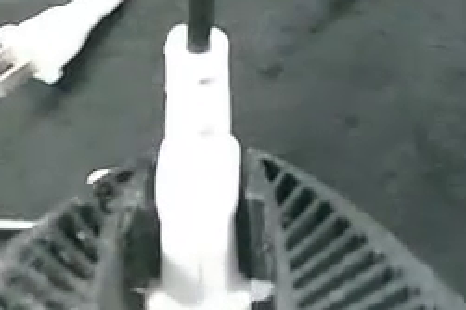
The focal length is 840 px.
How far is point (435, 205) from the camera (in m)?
0.230
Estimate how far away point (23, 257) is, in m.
0.100
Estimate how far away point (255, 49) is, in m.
0.256
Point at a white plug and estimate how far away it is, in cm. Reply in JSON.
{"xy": [195, 116], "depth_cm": 11.8}
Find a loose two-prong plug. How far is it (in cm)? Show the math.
Pixel: (43, 52)
Edges: (38, 14), (63, 72)
Span in pixels = √((63 − 38)² + (72 − 14)²) = 63 px
Physical span ≈ 1.9 cm
Distance = focal length × physical span / span in pixels = 840 × 1.9 / 63 = 25.3 cm
